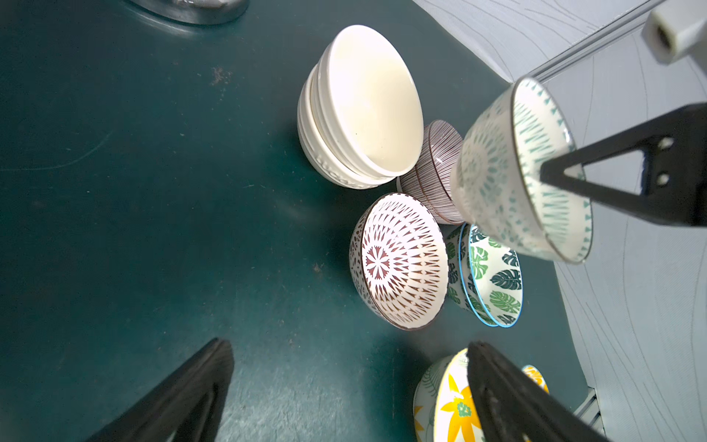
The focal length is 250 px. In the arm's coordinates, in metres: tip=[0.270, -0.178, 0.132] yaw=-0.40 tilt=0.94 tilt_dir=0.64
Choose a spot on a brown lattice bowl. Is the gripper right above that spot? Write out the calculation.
Brown lattice bowl: at (398, 267)
Where the gripper would land: (260, 327)
Offset right in the image ≈ 0.133 m
Offset up in the image ≈ 0.048 m
Image right, in the arm's axes = (cos(yaw), sin(yaw)) = (cos(-0.40), sin(-0.40)) = (0.921, -0.389)
Image up, in the arm's axes = (-sin(yaw), cos(yaw)) = (0.389, 0.921)
Move = offset right × image right + offset up × image up = 0.133 × (0.921, -0.389) + 0.048 × (0.389, 0.921) = (0.141, -0.008) m
Goal = tip + move = (0.270, -0.178) + (0.141, -0.008) = (0.411, -0.186) m
Distance to move = √(0.141² + (-0.008)²) = 0.141 m
Lined up (within 0.02 m)? 0.141 ≥ 0.02, so no
